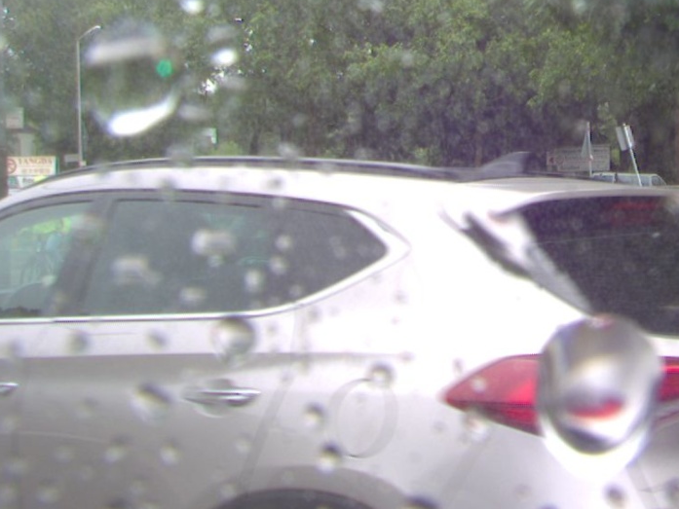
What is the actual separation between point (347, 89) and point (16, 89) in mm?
40228

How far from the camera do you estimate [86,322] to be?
3.01 meters

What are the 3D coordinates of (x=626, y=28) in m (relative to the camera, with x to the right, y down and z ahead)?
(2.39, -1.80, 7.63)

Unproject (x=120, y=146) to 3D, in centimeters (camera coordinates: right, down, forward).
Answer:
(-884, -431, 4102)

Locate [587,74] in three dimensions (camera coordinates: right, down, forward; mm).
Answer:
(10932, -7644, 40782)

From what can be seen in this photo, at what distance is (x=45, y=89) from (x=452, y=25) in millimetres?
20552

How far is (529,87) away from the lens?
42.8m

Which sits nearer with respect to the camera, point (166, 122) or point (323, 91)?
point (166, 122)

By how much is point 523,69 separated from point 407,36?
24.7 ft

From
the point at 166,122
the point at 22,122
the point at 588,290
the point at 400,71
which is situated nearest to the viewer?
the point at 588,290

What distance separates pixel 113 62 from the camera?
4211cm

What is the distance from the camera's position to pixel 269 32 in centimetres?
5172

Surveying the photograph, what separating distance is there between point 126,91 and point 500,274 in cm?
4226

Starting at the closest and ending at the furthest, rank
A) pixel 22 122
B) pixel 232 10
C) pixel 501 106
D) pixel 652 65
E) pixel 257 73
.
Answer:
pixel 652 65, pixel 22 122, pixel 501 106, pixel 232 10, pixel 257 73

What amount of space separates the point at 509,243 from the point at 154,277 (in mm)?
1349

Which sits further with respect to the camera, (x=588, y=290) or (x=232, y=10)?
(x=232, y=10)

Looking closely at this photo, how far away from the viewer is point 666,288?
2142 millimetres

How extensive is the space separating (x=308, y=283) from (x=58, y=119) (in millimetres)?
46715

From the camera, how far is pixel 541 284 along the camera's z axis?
2.13 metres

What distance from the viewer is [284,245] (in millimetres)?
2502

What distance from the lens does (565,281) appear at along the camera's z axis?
2101 millimetres

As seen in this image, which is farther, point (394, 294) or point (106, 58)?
point (106, 58)

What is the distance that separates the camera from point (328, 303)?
98.6 inches
